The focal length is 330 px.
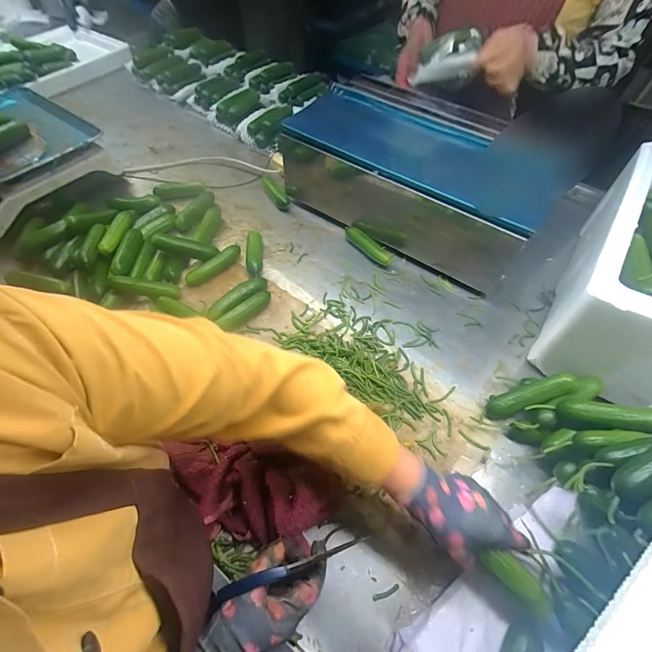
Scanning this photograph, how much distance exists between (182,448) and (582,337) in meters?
0.569

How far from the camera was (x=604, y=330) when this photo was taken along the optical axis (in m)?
0.439

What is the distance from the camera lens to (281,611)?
1.024 ft

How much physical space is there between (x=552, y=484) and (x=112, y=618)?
1.616ft

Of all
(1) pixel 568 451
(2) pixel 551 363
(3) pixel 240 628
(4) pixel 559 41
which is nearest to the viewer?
(3) pixel 240 628

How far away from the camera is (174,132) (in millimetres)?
948

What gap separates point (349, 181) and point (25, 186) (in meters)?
0.686

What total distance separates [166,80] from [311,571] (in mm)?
1266

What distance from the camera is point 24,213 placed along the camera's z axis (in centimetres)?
67.9

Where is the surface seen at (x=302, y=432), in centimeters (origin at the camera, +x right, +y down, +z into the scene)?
(-2.2, 10.3, 32.2)

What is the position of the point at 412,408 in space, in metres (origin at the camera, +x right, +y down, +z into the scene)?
(0.133, 0.126, 0.512)

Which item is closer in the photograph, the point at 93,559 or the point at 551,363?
the point at 93,559

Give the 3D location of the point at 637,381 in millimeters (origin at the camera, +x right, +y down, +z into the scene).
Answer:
(426, 75, 456)

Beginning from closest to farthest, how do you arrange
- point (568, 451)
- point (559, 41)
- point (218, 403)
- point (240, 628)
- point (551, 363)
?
1. point (218, 403)
2. point (240, 628)
3. point (568, 451)
4. point (551, 363)
5. point (559, 41)

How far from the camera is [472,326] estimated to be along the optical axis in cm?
60.7

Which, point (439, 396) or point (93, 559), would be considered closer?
point (93, 559)

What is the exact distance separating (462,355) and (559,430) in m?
0.171

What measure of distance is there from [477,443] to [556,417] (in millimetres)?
110

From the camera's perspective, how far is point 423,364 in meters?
0.558

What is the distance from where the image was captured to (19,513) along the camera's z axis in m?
0.164

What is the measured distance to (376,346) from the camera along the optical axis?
0.573 meters

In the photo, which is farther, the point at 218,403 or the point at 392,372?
the point at 392,372

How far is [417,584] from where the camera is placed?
398 millimetres
